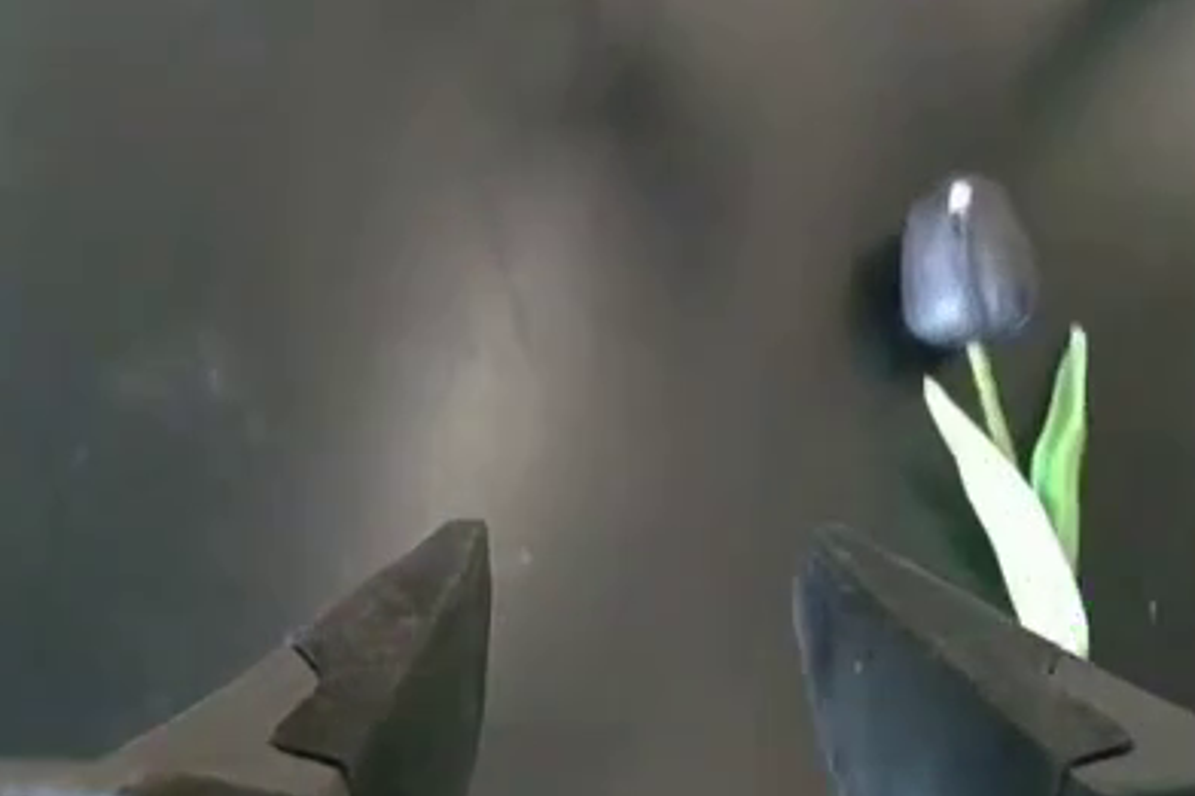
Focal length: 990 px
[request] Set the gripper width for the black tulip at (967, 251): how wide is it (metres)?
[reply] 0.034m.
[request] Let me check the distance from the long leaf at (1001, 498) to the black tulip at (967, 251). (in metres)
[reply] 0.067m.
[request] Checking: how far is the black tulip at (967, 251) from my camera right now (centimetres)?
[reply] 26.5cm.
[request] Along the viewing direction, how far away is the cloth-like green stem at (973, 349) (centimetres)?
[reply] 29.1cm.
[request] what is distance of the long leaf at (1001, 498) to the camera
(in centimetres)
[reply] 26.2cm.
